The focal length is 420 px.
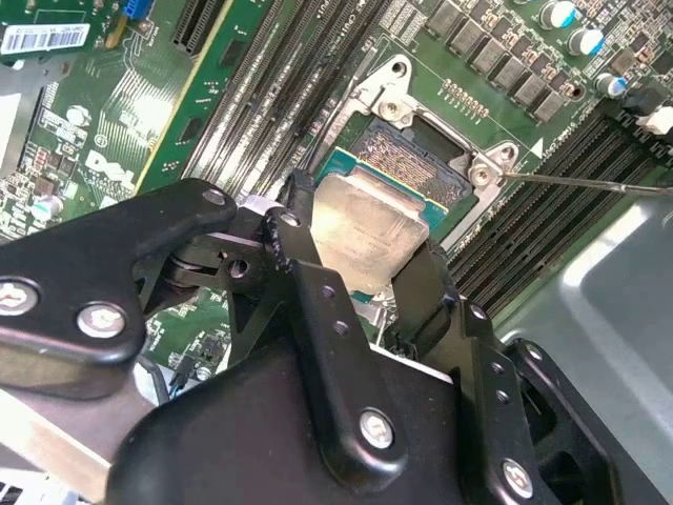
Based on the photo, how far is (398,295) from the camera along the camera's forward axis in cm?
14.9

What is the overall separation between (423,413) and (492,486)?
0.018 metres

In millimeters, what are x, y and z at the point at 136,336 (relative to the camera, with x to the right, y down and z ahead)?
(-29, 13, 61)

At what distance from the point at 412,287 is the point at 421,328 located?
18mm

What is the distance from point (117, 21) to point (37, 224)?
101mm

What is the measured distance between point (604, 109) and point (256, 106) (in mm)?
131

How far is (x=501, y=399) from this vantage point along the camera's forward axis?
8.5 cm

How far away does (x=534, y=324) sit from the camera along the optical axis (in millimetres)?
197

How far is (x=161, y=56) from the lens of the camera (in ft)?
0.495

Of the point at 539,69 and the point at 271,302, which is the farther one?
the point at 539,69

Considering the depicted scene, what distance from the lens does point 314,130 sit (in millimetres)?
163

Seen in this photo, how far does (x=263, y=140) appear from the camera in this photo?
16.4 centimetres

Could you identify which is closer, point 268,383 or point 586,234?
point 268,383

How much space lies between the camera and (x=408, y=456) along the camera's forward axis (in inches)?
2.42

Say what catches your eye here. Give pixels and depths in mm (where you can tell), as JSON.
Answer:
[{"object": "cpu", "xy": [368, 225], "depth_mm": 142}, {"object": "thin rod", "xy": [589, 184]}]

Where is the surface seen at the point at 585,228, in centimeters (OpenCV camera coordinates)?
(11.2, -1.0, 18.4)

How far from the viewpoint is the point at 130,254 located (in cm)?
7.5

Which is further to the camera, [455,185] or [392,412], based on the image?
[455,185]
